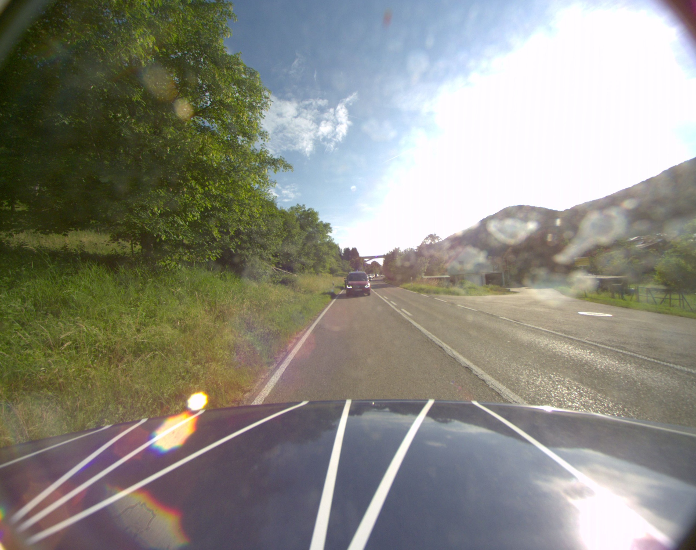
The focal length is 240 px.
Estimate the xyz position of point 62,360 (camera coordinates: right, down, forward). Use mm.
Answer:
(-4500, 1295, 3837)

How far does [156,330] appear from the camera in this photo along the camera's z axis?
17.9 ft

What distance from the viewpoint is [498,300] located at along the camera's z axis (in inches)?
580

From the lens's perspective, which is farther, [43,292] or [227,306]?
[227,306]

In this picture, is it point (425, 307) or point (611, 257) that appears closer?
point (425, 307)

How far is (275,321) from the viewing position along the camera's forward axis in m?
7.99

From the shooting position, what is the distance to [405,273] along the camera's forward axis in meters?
32.3

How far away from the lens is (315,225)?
129ft

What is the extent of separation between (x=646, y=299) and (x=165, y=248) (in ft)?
84.9

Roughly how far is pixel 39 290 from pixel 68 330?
200 centimetres

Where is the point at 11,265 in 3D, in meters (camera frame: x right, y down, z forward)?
(-7.93, -0.29, 5.74)

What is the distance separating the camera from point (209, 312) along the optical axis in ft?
25.3

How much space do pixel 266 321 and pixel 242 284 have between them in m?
5.18

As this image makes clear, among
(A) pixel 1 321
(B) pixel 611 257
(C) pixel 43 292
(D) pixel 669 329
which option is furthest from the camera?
(B) pixel 611 257

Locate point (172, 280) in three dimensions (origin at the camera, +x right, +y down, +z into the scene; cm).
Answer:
(-563, 9, 778)

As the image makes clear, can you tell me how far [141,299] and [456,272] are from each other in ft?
169

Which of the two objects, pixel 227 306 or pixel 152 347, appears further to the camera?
pixel 227 306

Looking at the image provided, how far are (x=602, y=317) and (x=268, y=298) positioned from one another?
13250 millimetres

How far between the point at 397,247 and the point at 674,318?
6036 cm

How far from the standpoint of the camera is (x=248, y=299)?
1091cm

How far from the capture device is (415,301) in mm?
13884

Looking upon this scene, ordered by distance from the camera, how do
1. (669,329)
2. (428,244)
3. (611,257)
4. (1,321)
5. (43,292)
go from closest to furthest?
1. (1,321)
2. (43,292)
3. (669,329)
4. (428,244)
5. (611,257)

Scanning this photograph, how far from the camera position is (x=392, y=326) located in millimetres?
7622
